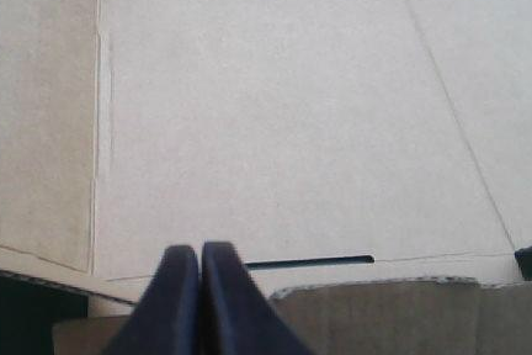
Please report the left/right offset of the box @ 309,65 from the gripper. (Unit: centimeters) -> Close to 6.2 cm to the right.
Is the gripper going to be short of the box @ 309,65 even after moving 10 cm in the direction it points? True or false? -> True
